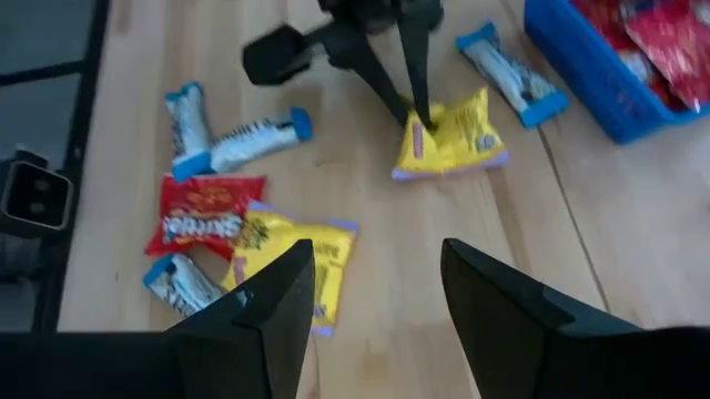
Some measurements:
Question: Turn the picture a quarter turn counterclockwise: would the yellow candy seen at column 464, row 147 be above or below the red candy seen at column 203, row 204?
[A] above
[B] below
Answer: A

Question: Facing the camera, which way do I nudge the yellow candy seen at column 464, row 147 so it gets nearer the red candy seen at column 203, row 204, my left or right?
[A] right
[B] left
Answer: A

